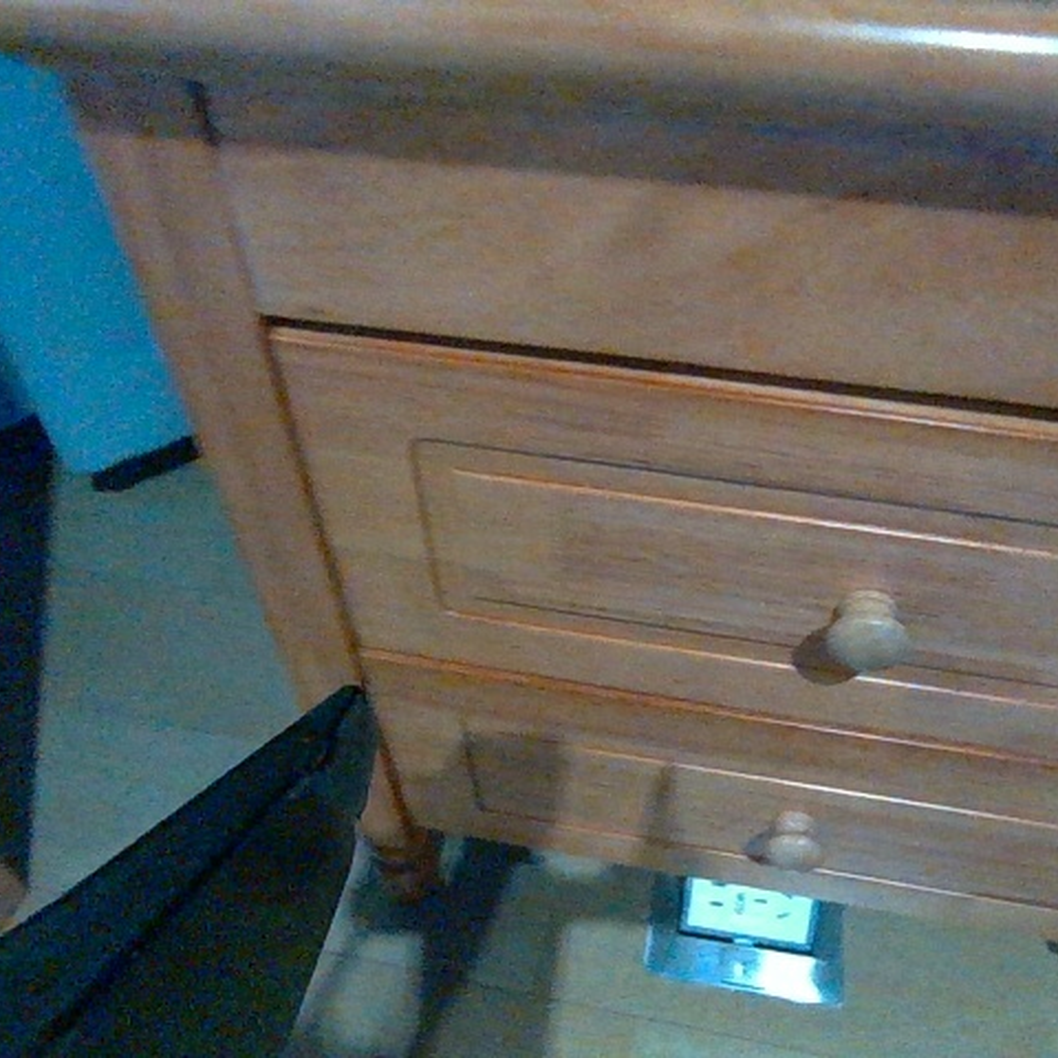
Operator: Which direction, right or left, would a robot push the round knob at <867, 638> to get it to the drawer at <547, 754>?
Robot: left
Operator: Is the width of the round knob under 1 centimeter?
Robot: no
